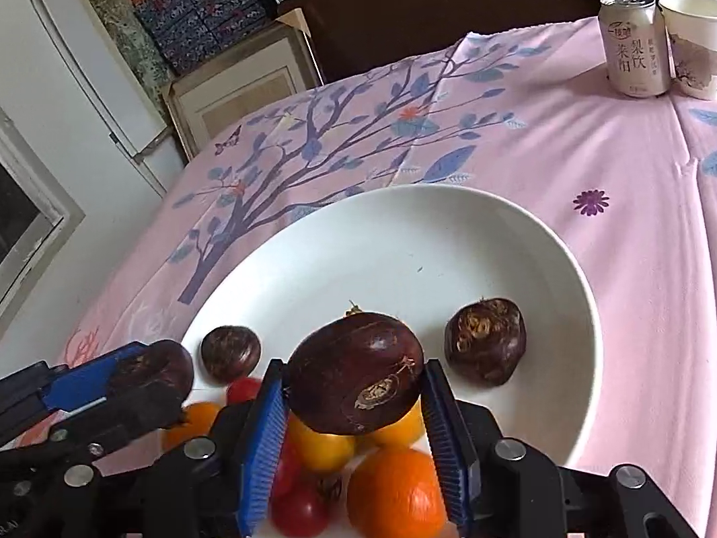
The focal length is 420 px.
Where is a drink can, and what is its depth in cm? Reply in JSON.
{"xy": [631, 22], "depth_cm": 24.4}
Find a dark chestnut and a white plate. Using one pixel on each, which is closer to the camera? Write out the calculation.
Dark chestnut: at (352, 374), depth ≈ 10.9 cm
White plate: at (415, 253), depth ≈ 27.0 cm
Comparison: 10.9 < 27.0
Closer to the camera: dark chestnut
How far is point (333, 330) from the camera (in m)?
0.12
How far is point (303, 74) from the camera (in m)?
1.15
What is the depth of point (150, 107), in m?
1.38
